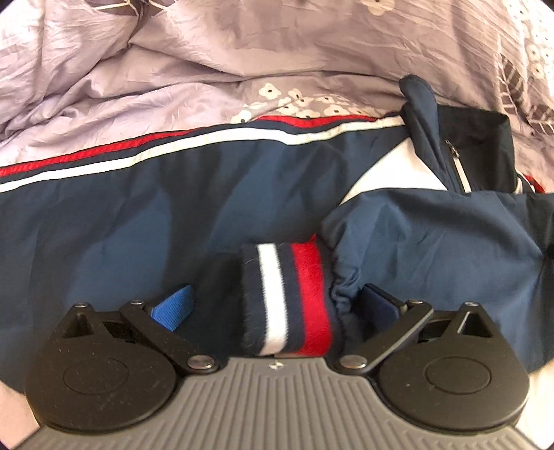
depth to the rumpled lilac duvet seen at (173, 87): 18.4 centimeters
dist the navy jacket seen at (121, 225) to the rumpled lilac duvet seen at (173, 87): 12.7 centimeters
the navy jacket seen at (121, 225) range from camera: 13.2 centimeters
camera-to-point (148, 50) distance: 16.9 centimeters
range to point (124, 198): 14.0 centimeters
